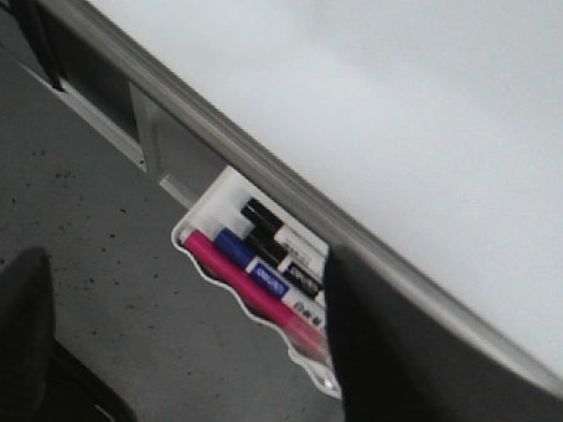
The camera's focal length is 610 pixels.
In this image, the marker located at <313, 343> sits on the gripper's right.
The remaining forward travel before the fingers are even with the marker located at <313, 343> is 23.5 centimeters.
